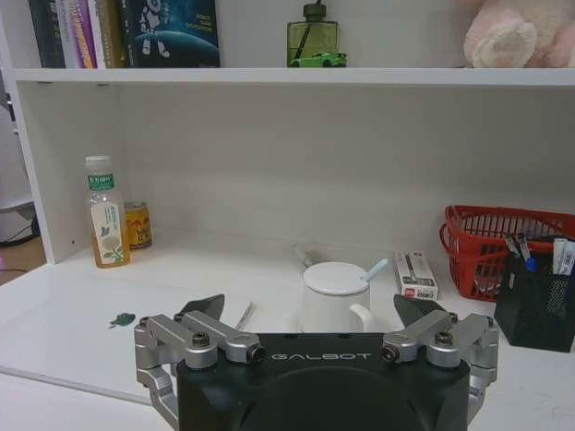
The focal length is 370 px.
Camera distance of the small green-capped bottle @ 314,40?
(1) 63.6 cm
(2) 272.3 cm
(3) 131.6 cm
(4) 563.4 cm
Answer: 1
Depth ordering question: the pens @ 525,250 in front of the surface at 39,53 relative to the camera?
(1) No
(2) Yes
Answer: 2
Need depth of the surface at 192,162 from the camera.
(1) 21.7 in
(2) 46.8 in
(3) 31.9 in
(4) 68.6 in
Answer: 3
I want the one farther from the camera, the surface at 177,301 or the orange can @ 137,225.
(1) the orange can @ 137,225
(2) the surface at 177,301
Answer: 1
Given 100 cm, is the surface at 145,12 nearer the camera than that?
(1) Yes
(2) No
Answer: 1
